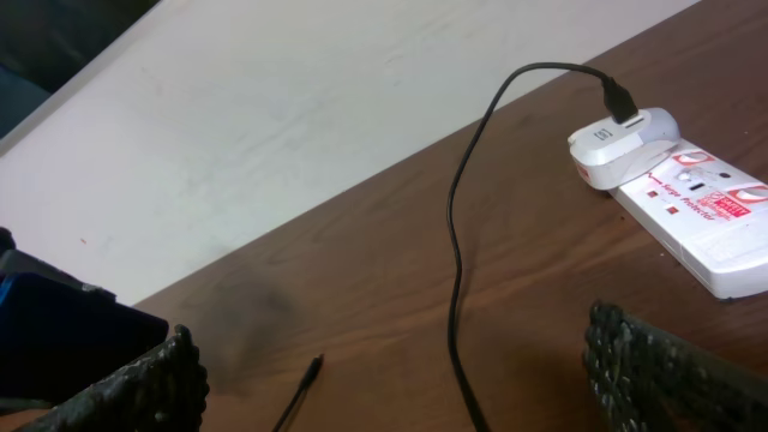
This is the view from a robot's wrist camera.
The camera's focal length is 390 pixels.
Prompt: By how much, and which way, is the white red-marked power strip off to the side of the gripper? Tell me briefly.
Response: 19.9 cm to the right, roughly.

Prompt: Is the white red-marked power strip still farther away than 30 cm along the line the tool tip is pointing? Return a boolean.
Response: false

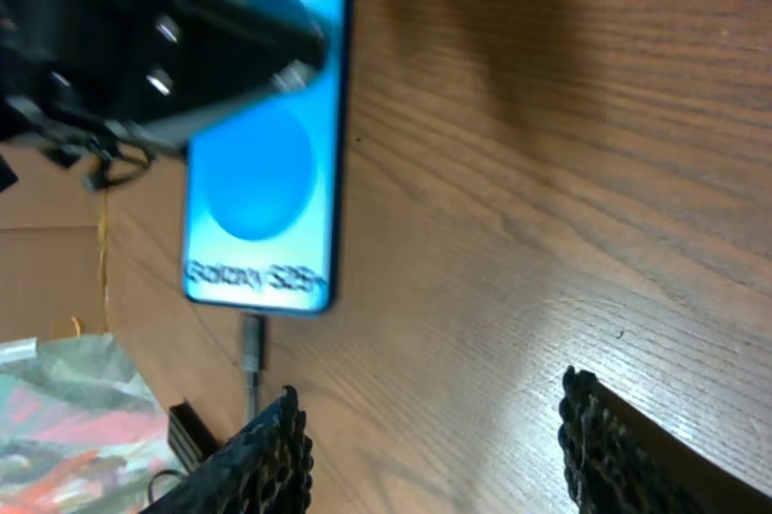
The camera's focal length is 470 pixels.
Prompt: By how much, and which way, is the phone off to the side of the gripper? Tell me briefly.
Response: 6.0 cm to the left, roughly.

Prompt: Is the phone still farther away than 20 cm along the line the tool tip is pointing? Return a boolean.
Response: false

